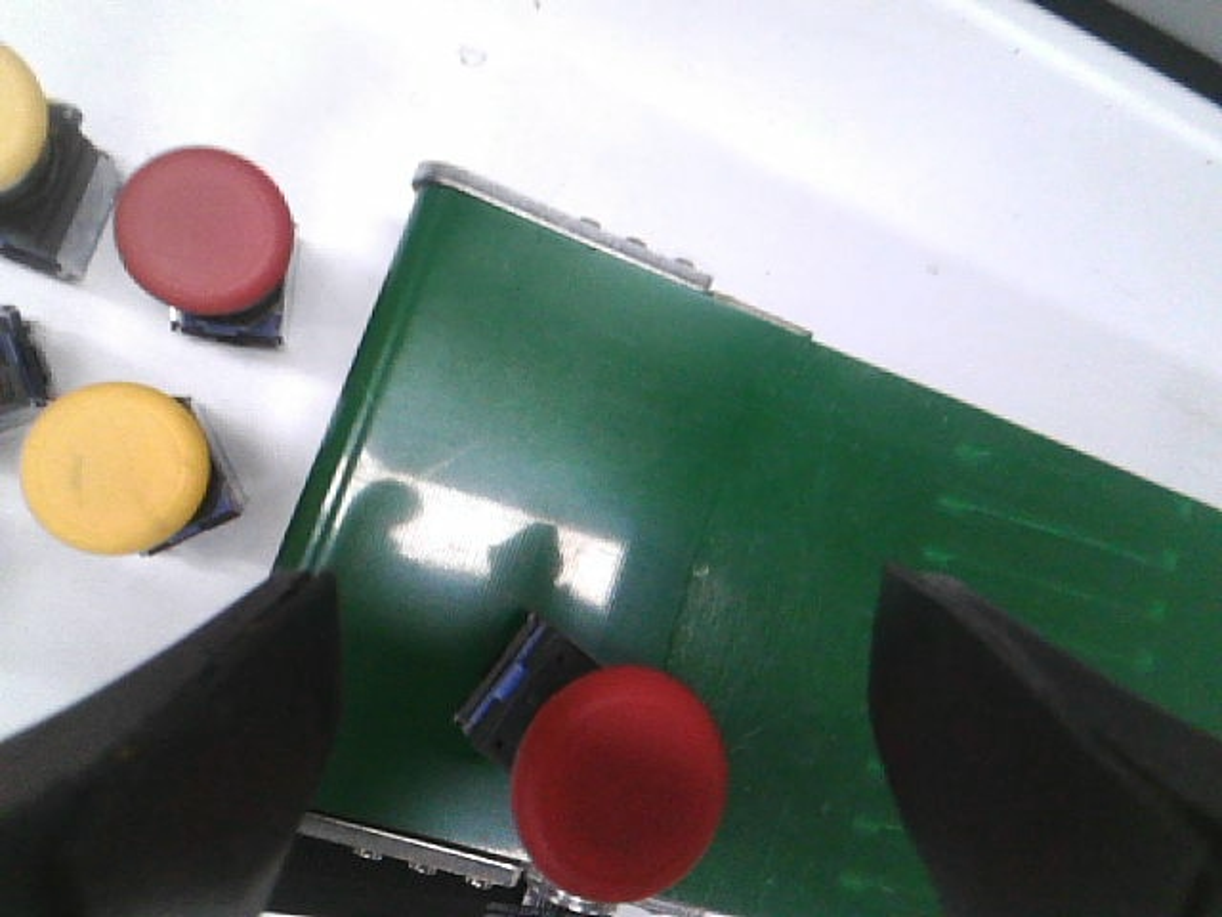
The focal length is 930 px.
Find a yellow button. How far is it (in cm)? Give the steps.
Position in the image: (117, 467)
Endpoints: (115, 383), (115, 553)
Apparent size = 553 - 383 = 170 px
True size ≈ 3.8 cm
Distance from the camera = focal length * true size / apparent size = 930 * 3.8 / 170 = 20.8 cm
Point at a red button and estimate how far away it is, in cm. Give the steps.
Position in the image: (201, 218)
Endpoints: (204, 148), (204, 314)
Apparent size = 314 - 148 = 166 px
True size ≈ 3.8 cm
Distance from the camera = focal length * true size / apparent size = 930 * 3.8 / 166 = 21.3 cm
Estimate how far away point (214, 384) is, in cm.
28.5
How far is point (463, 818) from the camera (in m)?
0.23
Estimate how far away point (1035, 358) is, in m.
0.36
